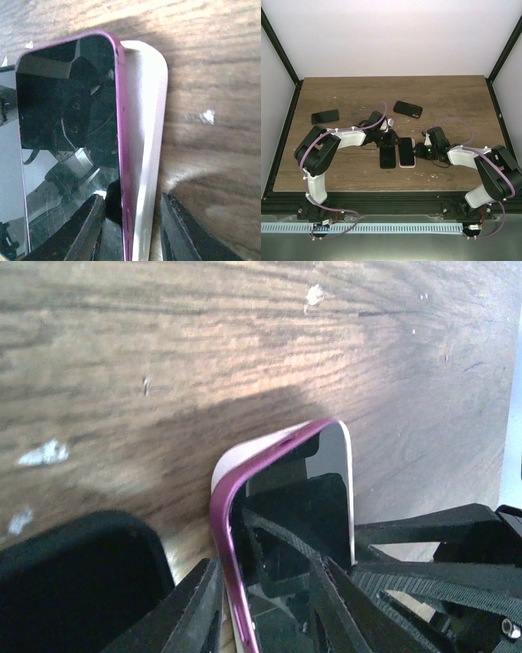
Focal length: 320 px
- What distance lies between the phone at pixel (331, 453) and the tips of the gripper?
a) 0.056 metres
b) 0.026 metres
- a)
